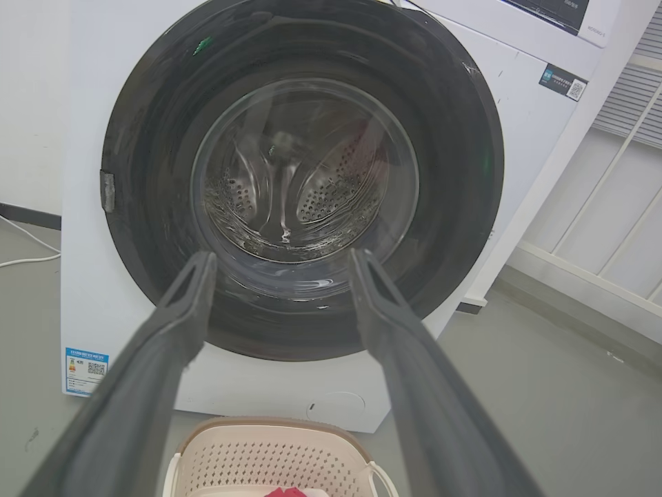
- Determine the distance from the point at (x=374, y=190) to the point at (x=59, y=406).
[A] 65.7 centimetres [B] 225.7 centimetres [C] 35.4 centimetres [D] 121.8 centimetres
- A
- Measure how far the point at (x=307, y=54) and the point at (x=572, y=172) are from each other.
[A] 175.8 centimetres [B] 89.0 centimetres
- A
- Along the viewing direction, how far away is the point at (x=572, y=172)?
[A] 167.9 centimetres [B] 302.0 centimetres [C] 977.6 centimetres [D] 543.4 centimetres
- A
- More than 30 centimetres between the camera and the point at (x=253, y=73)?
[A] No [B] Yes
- B
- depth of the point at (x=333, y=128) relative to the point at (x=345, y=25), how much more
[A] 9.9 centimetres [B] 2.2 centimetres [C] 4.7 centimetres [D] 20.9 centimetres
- A
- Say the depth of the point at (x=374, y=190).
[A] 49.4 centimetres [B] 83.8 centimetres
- A
